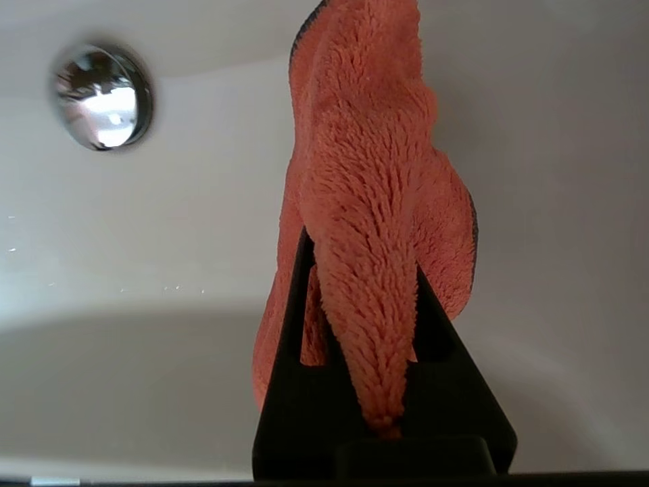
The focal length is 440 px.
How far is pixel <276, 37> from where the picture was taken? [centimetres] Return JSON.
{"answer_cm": 23}
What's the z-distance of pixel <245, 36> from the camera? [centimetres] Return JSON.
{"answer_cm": 24}
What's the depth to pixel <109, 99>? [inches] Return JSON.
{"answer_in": 11}
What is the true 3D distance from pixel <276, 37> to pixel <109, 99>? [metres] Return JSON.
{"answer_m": 0.12}
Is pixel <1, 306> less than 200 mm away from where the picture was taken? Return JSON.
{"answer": false}
